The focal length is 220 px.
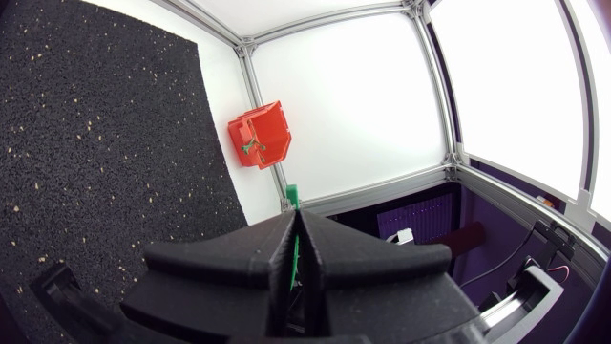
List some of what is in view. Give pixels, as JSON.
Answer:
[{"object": "short green stub", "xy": [292, 199]}]

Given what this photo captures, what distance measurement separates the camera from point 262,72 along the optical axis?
2.710 feet

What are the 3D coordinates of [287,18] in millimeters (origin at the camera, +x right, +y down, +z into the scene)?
(-33, -520, 704)

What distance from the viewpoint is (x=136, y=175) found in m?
0.23

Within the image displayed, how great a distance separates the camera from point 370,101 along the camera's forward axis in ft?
2.60

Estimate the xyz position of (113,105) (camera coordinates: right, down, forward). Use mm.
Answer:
(-241, -66, 203)

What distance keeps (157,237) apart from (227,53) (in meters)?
0.65

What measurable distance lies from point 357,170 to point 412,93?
0.40 m

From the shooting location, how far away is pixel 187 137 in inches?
14.47

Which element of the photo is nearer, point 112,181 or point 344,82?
point 112,181

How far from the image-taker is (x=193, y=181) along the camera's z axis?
0.35 m

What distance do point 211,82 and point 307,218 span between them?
54.6cm

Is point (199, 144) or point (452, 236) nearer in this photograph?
point (199, 144)

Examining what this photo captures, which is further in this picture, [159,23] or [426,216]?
[426,216]

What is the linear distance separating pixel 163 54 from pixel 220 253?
422 mm

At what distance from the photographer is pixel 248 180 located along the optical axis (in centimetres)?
63.0

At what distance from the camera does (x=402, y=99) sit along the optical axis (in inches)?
30.39

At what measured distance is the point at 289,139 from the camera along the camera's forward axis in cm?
73.7
